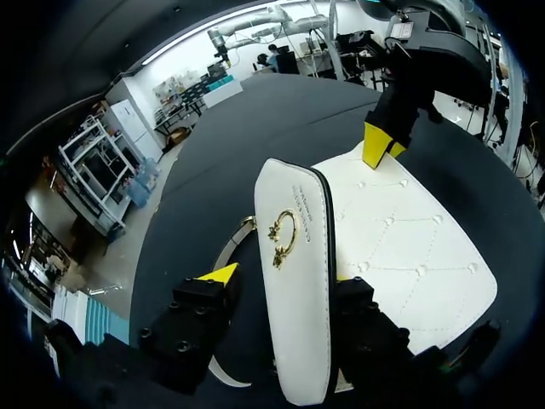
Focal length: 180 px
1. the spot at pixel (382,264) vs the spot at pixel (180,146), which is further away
spot at pixel (180,146)
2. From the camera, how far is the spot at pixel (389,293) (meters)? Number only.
0.09
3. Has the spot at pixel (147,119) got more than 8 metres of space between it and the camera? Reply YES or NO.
NO
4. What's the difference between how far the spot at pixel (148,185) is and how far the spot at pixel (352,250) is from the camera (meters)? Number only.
2.66
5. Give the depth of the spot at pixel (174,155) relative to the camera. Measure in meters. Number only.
3.82
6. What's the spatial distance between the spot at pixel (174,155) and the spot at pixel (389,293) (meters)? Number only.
4.61
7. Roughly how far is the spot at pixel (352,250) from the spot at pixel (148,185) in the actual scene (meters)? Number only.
3.58
